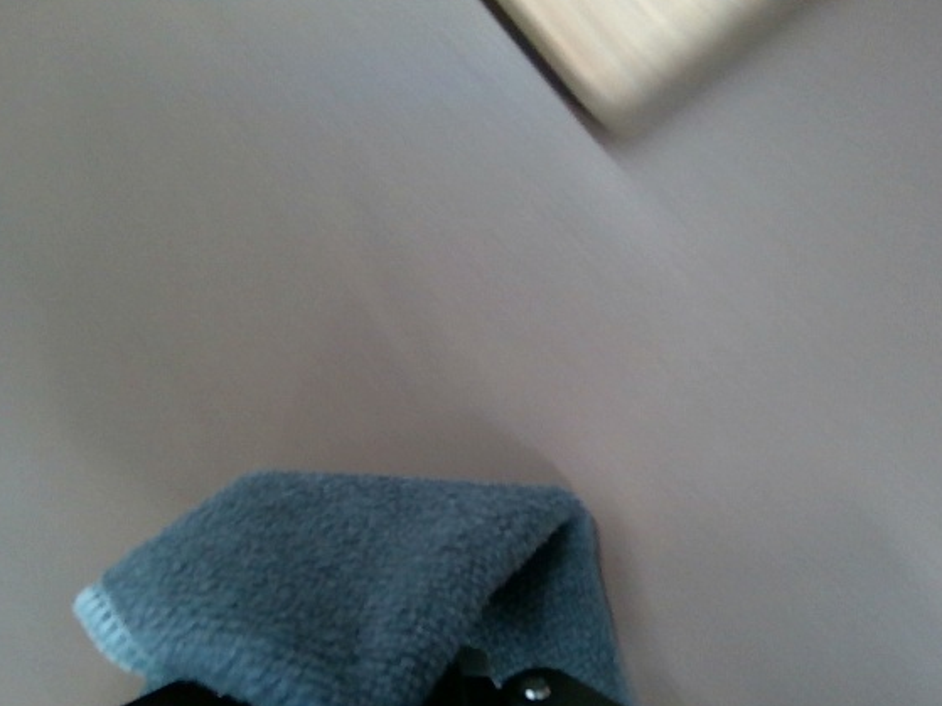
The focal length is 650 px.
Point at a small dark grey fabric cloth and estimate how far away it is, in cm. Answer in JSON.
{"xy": [317, 599], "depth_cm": 10.8}
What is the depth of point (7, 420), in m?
0.211
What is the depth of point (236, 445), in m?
0.187
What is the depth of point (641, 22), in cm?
14.5
